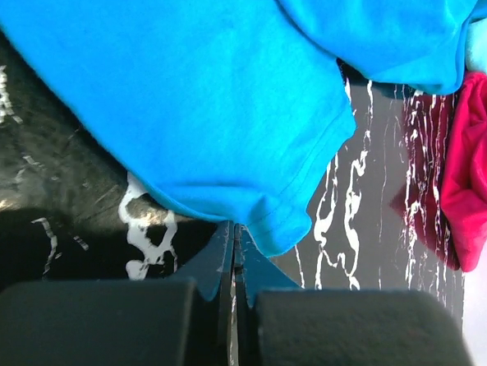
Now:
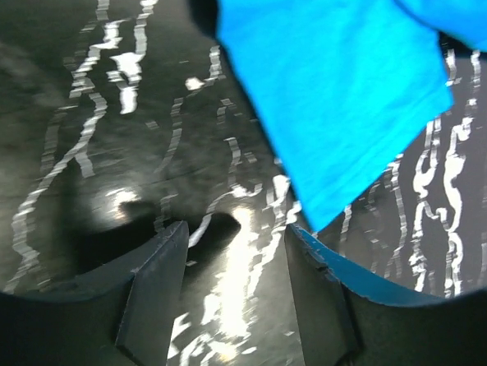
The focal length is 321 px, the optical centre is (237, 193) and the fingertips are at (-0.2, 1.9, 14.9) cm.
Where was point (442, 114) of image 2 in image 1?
[339, 150]
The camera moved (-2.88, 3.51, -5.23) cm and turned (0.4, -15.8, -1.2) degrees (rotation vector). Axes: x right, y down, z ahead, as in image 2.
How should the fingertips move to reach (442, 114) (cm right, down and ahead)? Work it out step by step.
In image 1: (339, 150)
Lens distortion: small
Without the rotation = (339, 150) rotated by (-0.4, 15.8, 1.2) degrees = (450, 150)
Disparity in y = 150 − 114 = 36 px
Pixels from centre = 150 − 193 = -43 px
Depth = (focal length × move down − pixels from centre × move ahead) / disparity = (321 × 3.51 − (-43) × (-5.23)) / 36 = (1126.71 − 224.89) / 36 = 901.82 / 36 = 25.1 cm
Right of the camera ≈ 16.2 cm
Down from the camera ≈ -6.2 cm
From the fingertips = (right, down, depth) − fingertips = (16.2, -6.2, 25.1) − (-0.2, 1.9, 14.9) = (16.4, -8.1, 10.2) cm
Between the fingers? no
